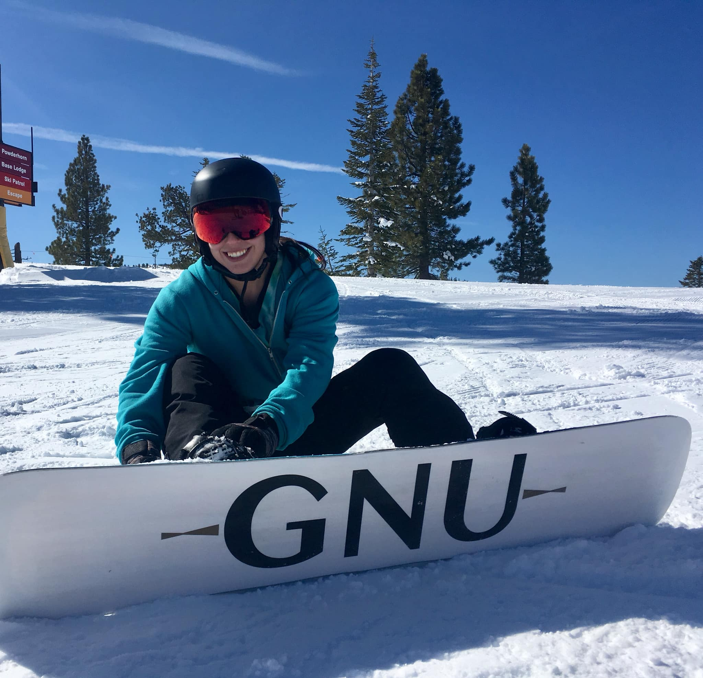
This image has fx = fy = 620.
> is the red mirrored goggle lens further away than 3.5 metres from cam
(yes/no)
no
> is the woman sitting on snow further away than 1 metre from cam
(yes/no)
yes
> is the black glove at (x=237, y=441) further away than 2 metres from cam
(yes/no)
no
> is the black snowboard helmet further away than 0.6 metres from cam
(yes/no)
yes
